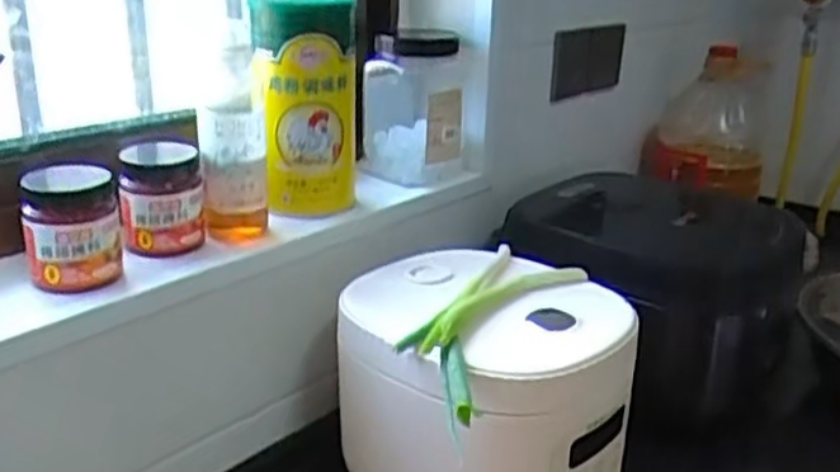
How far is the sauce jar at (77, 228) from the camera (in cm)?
64.7
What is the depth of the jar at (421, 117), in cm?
95.4
